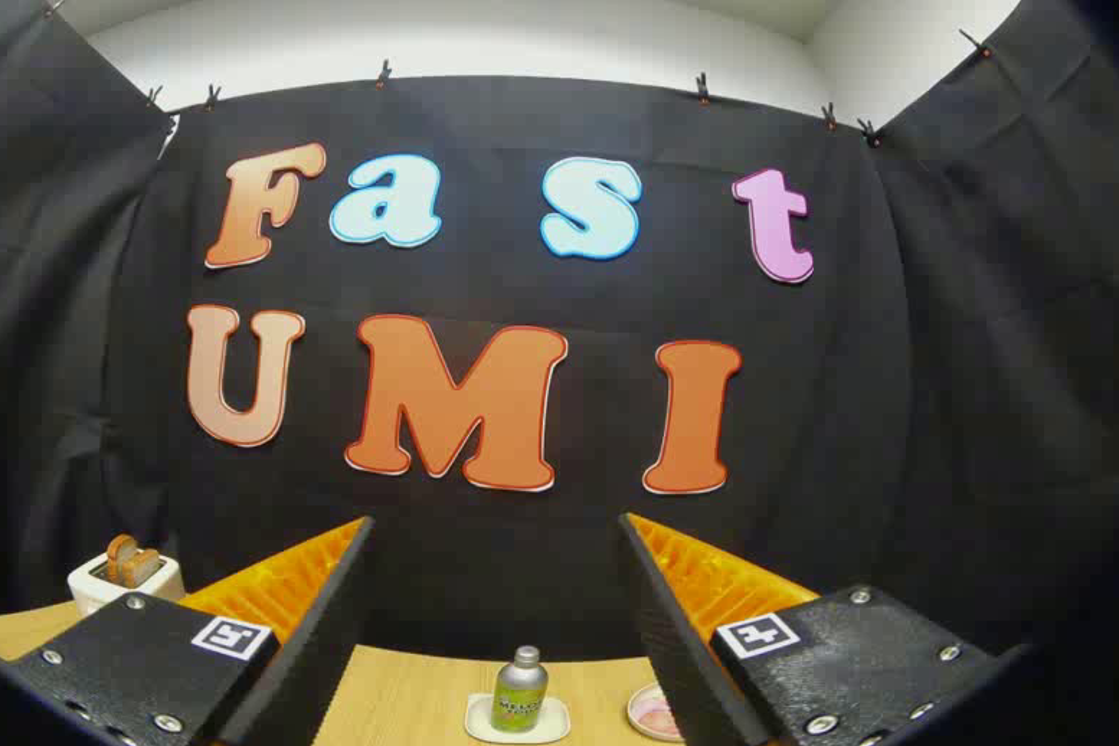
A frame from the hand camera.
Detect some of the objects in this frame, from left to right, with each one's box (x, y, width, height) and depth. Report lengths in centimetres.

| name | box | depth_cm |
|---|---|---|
| black curtain | [108, 76, 801, 582] | 79.9 |
| orange letter | [187, 304, 118, 142] | 83.4 |
| orange letter | [205, 143, 120, 126] | 92.6 |
| blue letter | [330, 154, 111, 94] | 87.8 |
| orange letter | [346, 315, 221, 178] | 75.6 |
| blue letter | [541, 157, 101, 102] | 82.8 |
| orange letter | [642, 341, 100, 154] | 74.3 |
| purple letter | [732, 168, 82, 116] | 81.3 |

